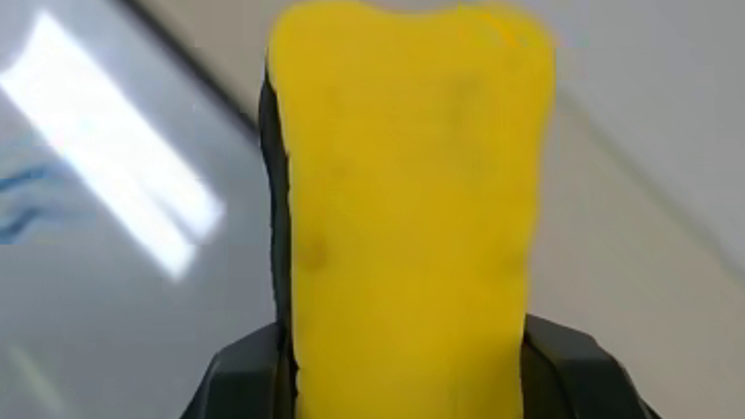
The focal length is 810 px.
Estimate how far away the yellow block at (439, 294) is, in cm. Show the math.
Real size ~ 2.6 cm
Edge pixels: (291, 291), (525, 297)
Apparent size = sqrt((525 - 291)**2 + (297 - 291)**2) = 234 px
Depth = focal length * real size / apparent size = 810 * 2.6 / 234 = 9.0 cm
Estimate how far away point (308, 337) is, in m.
0.085
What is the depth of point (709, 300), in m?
0.306
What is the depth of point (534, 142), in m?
0.096
